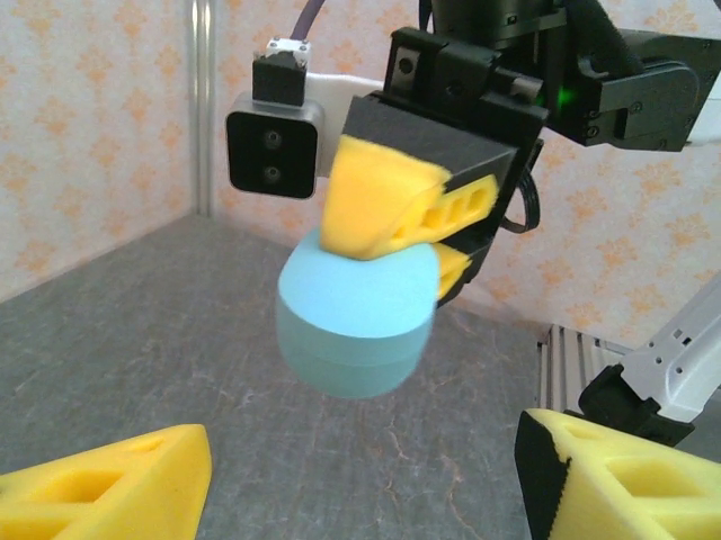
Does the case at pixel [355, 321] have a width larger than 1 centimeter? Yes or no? Yes
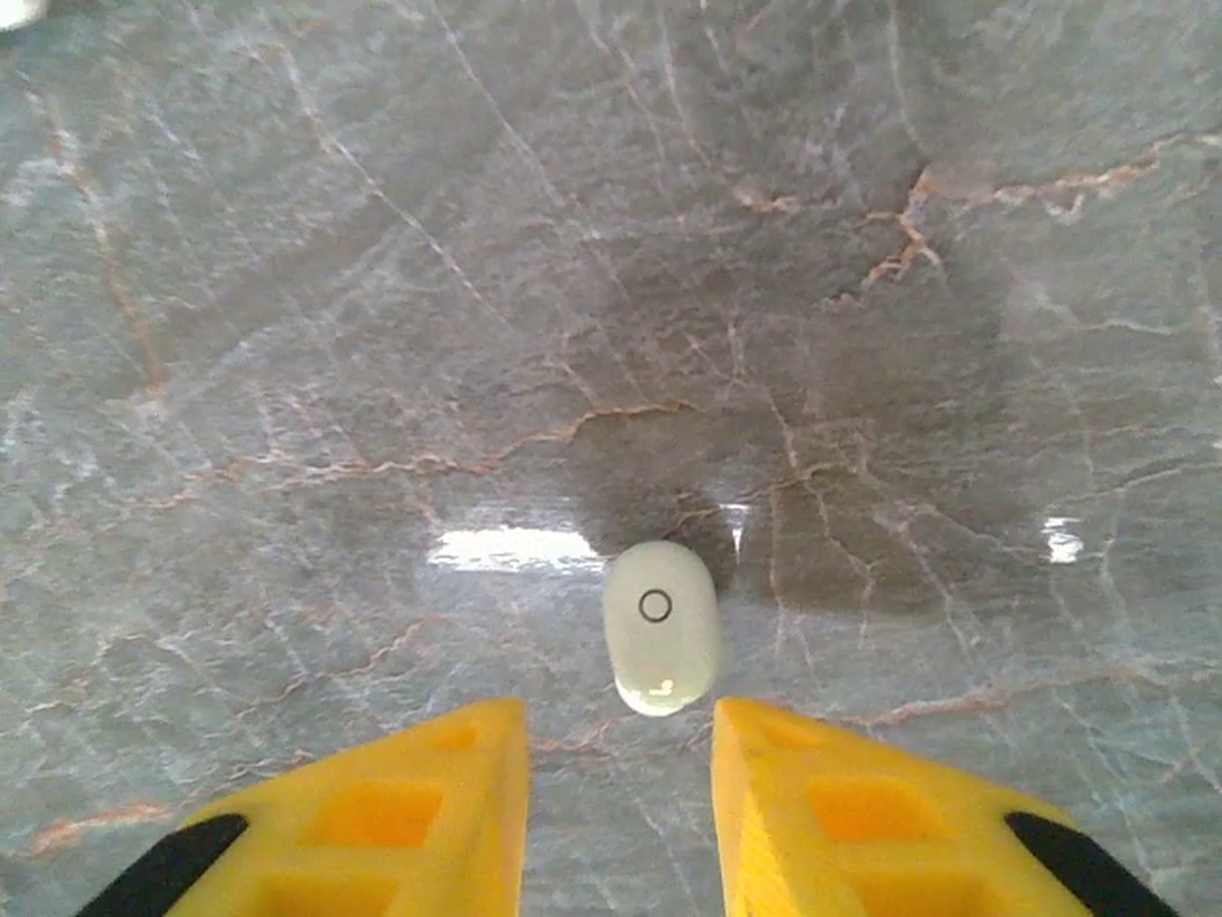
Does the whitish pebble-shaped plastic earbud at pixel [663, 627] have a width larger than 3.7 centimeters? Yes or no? No
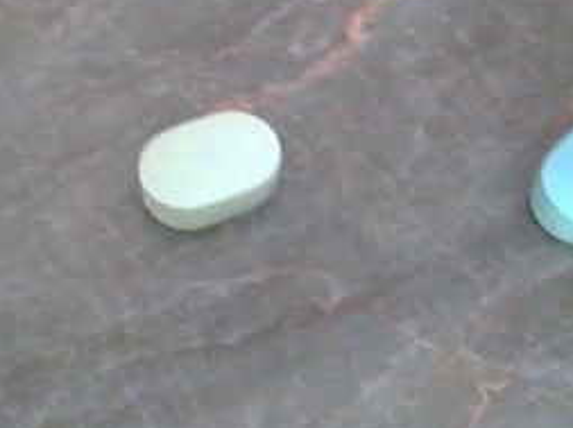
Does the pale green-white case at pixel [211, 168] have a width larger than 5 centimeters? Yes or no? Yes
